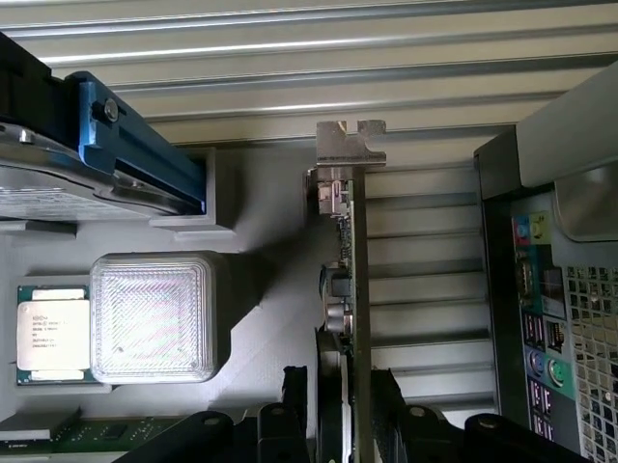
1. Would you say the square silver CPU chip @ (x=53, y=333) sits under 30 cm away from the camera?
yes
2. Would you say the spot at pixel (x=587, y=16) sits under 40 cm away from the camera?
yes
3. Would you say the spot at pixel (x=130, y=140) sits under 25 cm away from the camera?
yes
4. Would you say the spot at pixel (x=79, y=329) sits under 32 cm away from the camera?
yes
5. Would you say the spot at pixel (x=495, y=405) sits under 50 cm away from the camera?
yes
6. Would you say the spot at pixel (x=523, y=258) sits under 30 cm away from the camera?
yes
